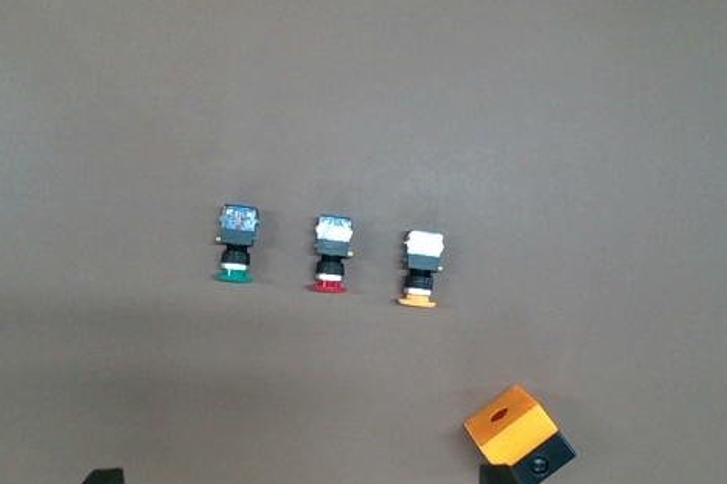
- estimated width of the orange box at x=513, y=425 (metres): 0.070
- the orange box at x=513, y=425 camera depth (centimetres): 57.3
